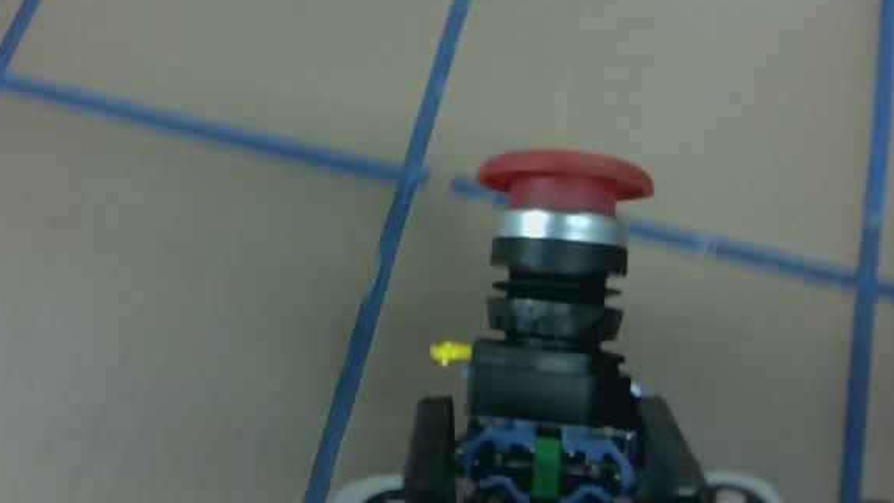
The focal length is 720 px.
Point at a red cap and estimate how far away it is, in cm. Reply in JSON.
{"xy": [553, 179], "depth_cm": 14.3}
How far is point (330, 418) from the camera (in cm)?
35.1
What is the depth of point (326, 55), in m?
0.414
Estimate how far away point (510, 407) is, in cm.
13.4
